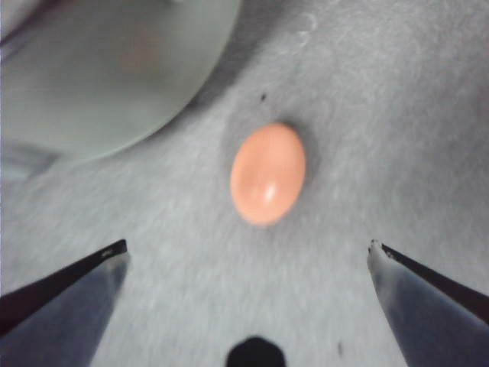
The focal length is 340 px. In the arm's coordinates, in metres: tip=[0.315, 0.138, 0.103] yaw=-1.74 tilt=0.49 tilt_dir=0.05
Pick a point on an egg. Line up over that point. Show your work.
Egg: at (269, 166)
Spot straight below the gripper: (265, 236)
Offset right in the image ≈ 0.004 m
Offset up in the image ≈ 0.041 m
Image right, in the arm's axes = (cos(yaw), sin(yaw)) = (cos(-1.74), sin(-1.74)) = (-0.168, -0.986)
Image up, in the arm's axes = (-sin(yaw), cos(yaw)) = (0.986, -0.168)
Move = offset right × image right + offset up × image up = 0.004 × (-0.168, -0.986) + 0.041 × (0.986, -0.168) = (0.040, -0.011) m
New position = tip + move = (0.315, 0.138) + (0.040, -0.011) = (0.355, 0.127) m
Distance to move = √(0.040² + (-0.011)²) = 0.041 m
Already lined up (within 0.02 m)? 0.041 ≥ 0.02, so no
